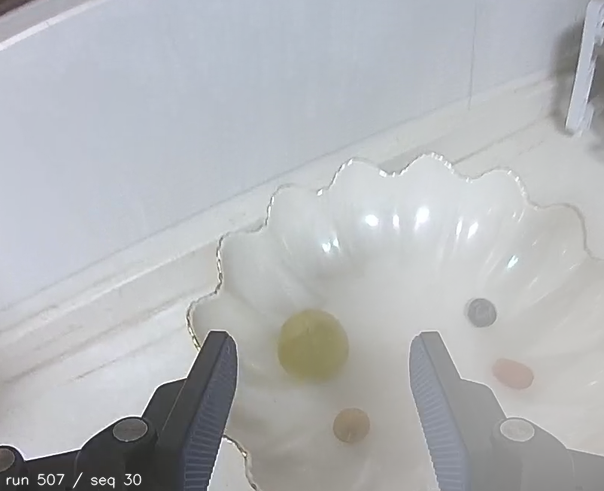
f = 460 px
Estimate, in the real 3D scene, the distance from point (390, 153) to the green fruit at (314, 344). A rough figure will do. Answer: 20 cm
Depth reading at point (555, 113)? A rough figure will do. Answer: 49 cm
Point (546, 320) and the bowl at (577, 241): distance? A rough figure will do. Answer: 6 cm
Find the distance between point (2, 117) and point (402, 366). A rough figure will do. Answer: 31 cm
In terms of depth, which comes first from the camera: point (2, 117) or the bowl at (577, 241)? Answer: point (2, 117)
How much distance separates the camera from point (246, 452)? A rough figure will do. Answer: 23 cm
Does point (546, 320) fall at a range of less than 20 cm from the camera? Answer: no
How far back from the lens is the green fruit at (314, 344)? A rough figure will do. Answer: 29 cm
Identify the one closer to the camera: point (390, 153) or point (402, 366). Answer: point (402, 366)
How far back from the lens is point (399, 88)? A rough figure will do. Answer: 38 cm
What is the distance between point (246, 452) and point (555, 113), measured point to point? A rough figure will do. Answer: 51 cm
